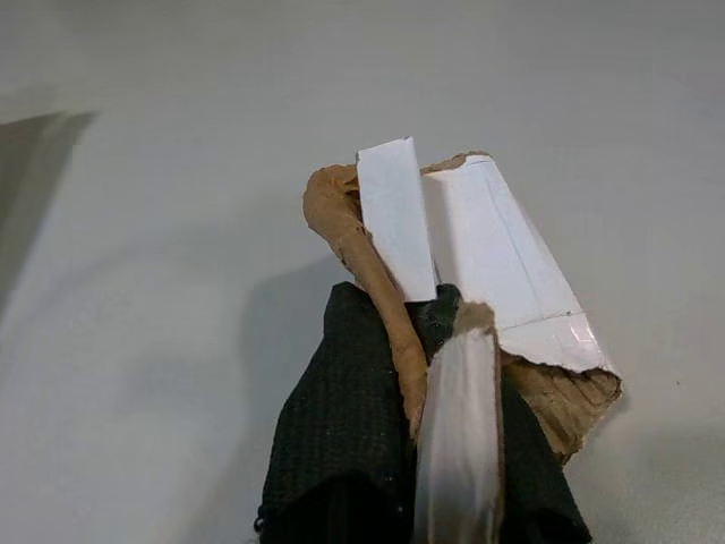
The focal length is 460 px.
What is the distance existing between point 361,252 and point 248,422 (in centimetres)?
5.8

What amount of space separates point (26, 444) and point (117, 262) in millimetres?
72

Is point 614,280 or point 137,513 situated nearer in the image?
point 137,513

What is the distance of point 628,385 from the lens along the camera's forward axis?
120 mm

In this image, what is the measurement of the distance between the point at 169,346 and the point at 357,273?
79mm

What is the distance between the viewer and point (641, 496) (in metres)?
0.10

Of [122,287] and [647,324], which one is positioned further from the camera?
[122,287]

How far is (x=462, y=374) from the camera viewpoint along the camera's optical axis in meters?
0.06

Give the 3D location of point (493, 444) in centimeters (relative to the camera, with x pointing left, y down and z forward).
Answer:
(-1.6, 2.2, 5.9)

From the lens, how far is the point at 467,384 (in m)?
0.06

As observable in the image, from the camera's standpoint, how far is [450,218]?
0.423 ft

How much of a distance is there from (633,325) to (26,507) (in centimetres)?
16.6

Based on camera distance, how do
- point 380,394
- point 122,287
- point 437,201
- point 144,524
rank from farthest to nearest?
point 122,287
point 437,201
point 144,524
point 380,394

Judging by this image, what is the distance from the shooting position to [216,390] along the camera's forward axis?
0.425ft

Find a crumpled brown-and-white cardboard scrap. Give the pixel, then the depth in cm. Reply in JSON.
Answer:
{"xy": [475, 256], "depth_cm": 12.1}

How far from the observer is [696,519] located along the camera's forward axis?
0.10 m

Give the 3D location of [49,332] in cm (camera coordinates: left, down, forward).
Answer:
(10.5, 2.1, 15.1)

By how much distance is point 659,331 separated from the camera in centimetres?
13.1
